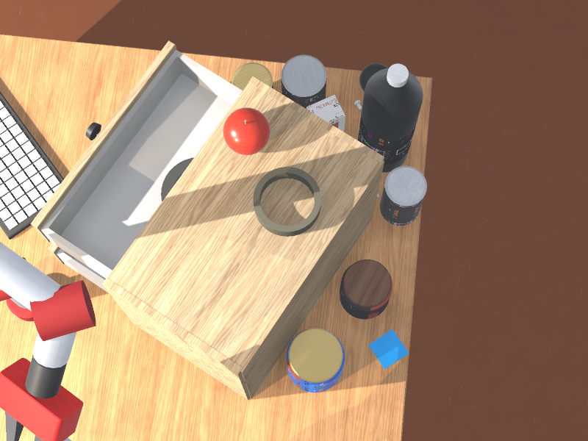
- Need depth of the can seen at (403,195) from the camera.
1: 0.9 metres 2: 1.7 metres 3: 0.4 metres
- 2
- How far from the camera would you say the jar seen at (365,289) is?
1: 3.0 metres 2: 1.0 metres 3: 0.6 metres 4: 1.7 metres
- 4
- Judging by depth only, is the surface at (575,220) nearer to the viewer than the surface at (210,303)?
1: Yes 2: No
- 2
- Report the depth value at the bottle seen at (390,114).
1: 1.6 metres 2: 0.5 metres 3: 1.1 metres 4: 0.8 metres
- 1
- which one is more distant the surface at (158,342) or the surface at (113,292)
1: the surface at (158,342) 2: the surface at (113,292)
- 1
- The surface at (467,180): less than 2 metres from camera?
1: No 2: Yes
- 1
